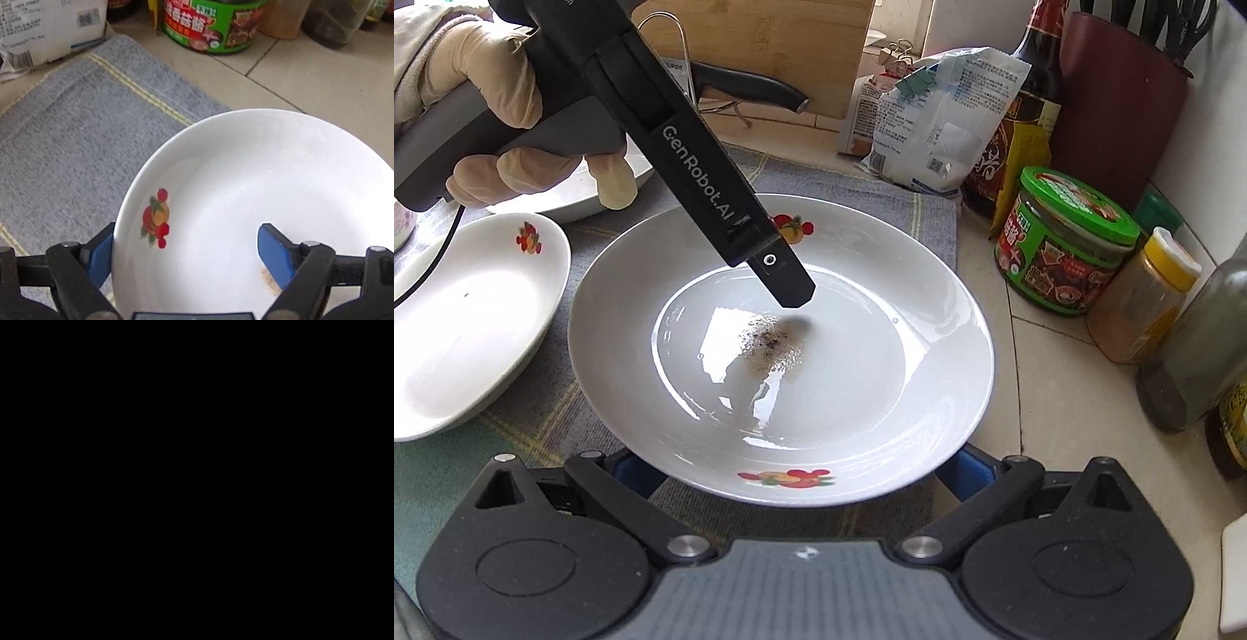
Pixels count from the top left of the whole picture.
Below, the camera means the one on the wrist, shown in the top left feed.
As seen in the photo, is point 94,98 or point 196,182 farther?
point 94,98

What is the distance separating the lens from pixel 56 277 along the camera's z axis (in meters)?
0.076

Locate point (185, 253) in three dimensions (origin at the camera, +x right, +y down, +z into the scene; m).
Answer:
(-0.006, 0.049, 0.154)

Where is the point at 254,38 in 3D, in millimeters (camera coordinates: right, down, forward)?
(60, -126, 298)

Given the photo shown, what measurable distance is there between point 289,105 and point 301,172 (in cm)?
9.3

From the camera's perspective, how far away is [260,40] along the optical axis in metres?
0.298

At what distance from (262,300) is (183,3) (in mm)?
226

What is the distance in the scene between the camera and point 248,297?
0.147 metres

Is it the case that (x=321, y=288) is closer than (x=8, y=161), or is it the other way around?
(x=321, y=288)

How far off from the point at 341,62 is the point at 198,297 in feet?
0.951

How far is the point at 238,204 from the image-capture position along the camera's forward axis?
0.172 m

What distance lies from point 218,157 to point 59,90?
14.0 centimetres

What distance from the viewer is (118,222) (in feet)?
0.429

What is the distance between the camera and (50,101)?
0.709 feet

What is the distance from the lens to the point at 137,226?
0.461 ft

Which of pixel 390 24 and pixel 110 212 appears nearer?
pixel 110 212

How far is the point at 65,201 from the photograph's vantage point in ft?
0.599

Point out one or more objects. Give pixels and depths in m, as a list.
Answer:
- white plate (258, 188): 0.178 m
- grey cloth (51, 147): 0.200 m
